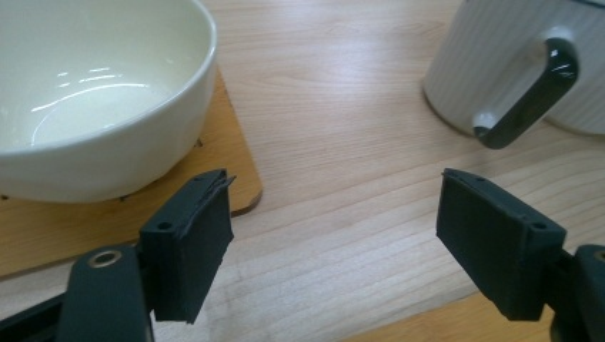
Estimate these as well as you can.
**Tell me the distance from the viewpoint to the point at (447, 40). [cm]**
about 20.4 centimeters

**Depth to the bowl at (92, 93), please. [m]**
about 0.175 meters

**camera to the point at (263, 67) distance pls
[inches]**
about 9.2 inches

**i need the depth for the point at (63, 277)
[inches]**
about 5.2 inches

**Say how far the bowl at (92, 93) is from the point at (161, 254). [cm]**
about 15.4 centimeters

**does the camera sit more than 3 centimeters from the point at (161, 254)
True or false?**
true

